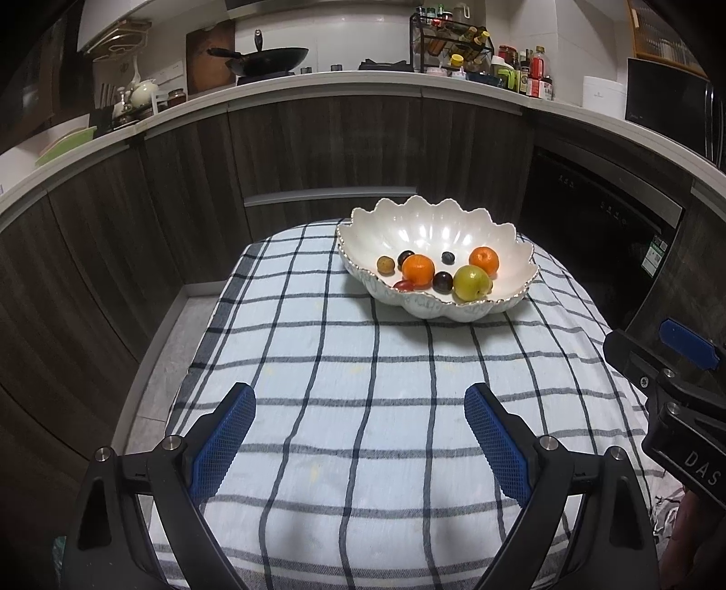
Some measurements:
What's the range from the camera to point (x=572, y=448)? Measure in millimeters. I'd estimate 188 mm.
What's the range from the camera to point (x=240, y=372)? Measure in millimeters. I'd estimate 276 mm.
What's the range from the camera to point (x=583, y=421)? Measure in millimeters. I'd estimate 206 mm.
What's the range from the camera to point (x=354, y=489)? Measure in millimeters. I'd estimate 189 mm.
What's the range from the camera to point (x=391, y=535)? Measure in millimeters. I'd estimate 158 mm.
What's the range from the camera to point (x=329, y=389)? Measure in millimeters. I'd estimate 264 mm.
